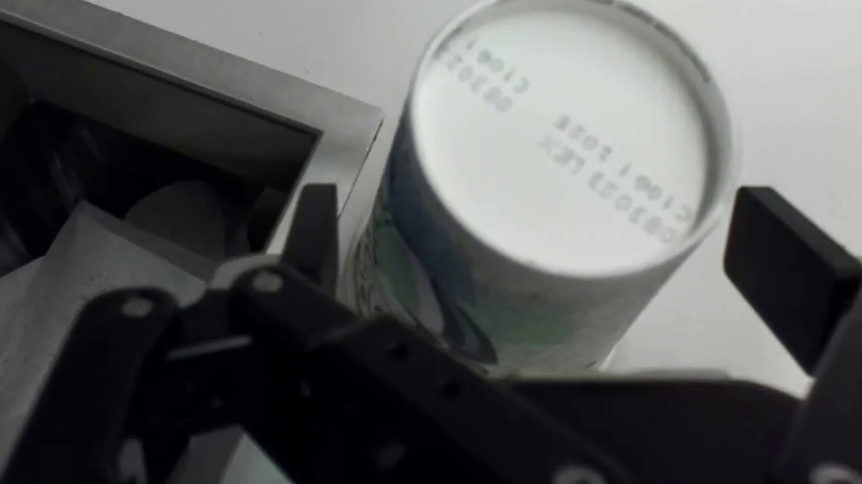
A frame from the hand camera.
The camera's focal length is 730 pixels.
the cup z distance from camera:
5.1 inches.
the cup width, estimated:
2.2 inches.
